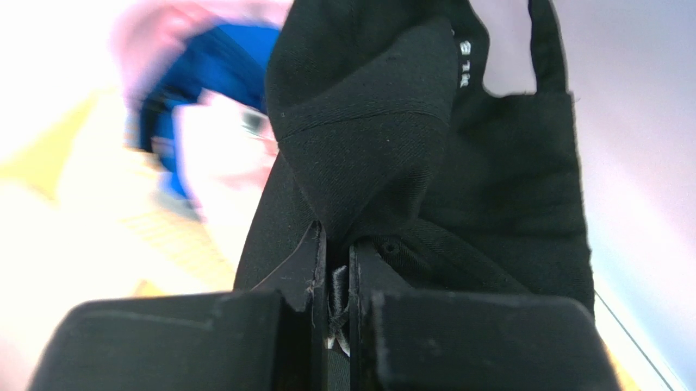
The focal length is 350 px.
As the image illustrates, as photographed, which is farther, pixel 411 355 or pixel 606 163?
pixel 606 163

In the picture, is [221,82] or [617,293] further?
[617,293]

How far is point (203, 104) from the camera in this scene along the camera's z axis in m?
0.304

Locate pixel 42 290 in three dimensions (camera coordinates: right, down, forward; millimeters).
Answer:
(-378, 121, 436)

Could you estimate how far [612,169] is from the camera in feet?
1.226

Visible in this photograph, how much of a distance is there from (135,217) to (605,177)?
0.548m

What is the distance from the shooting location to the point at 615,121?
37.5 centimetres

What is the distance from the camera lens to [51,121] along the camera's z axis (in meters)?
0.443

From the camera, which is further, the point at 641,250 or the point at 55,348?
the point at 641,250

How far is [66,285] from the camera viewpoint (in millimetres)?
430

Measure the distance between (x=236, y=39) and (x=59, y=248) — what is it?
1.174 feet

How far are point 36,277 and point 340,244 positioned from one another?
20.33 inches

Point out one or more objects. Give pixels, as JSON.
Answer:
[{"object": "black cap", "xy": [424, 162]}]

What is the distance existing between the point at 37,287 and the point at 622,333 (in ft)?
2.228

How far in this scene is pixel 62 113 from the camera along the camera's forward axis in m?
0.443

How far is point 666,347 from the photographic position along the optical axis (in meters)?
0.348

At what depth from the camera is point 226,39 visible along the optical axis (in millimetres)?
316

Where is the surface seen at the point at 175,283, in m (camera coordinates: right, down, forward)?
(-0.201, 0.106, 0.416)
